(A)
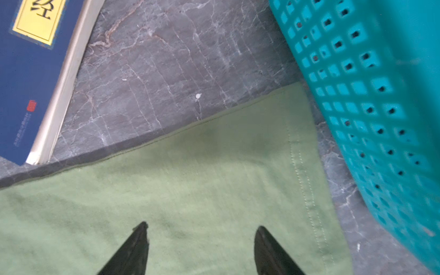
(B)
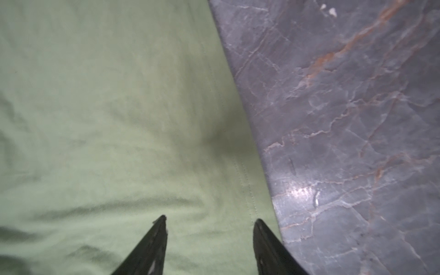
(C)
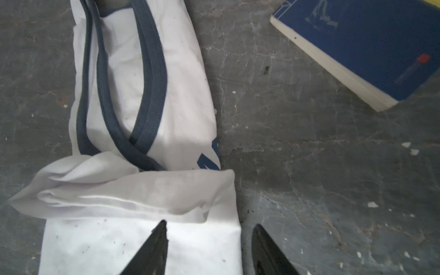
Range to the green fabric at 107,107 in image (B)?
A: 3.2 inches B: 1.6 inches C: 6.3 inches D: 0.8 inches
C
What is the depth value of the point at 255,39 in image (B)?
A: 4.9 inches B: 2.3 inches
A
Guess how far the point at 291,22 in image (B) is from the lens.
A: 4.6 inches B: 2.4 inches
A
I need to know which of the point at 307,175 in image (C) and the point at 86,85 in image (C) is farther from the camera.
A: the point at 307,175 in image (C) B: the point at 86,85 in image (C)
B
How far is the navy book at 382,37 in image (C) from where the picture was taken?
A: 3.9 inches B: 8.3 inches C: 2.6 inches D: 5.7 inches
D
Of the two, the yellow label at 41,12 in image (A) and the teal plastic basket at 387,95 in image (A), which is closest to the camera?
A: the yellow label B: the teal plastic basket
B
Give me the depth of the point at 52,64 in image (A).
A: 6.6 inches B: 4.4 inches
B
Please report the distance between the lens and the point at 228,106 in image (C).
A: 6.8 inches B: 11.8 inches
A
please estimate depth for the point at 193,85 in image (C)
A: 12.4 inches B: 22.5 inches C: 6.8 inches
C
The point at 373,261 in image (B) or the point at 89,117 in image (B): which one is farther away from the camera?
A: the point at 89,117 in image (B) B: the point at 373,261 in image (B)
A
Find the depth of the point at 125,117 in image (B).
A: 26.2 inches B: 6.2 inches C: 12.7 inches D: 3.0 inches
B
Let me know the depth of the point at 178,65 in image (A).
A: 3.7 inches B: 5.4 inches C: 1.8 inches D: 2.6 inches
B
